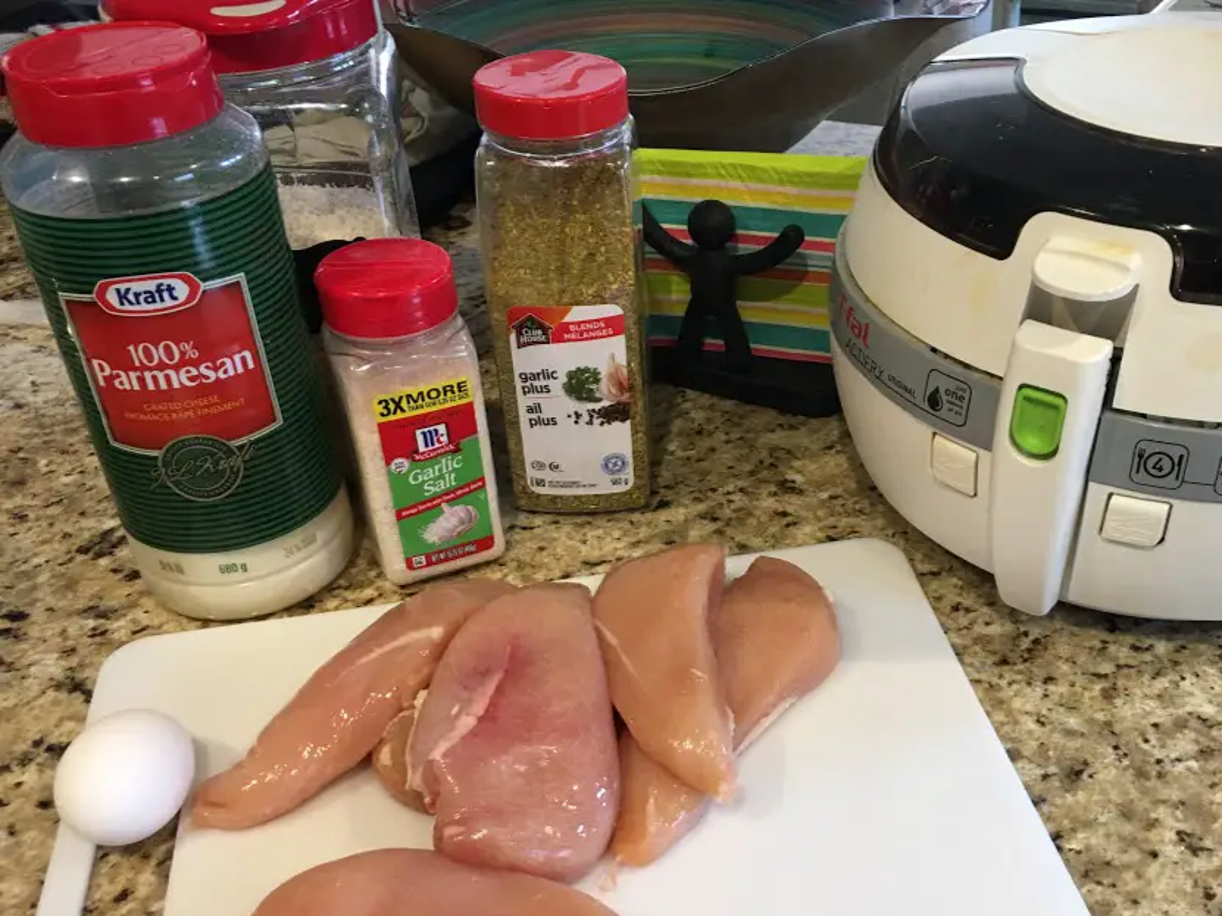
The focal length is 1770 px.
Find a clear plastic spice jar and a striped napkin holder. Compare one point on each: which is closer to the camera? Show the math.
Clear plastic spice jar: pixel (563, 275), depth ~ 73.3 cm
Striped napkin holder: pixel (765, 294), depth ~ 83.4 cm
Comparison: 73.3 < 83.4
Answer: clear plastic spice jar
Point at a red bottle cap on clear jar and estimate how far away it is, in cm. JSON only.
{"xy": [550, 94], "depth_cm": 69.2}
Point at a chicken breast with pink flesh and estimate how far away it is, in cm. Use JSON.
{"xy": [341, 710], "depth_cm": 66.0}
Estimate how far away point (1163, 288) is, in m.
0.619
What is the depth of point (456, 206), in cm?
102.5
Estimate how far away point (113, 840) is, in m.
0.632
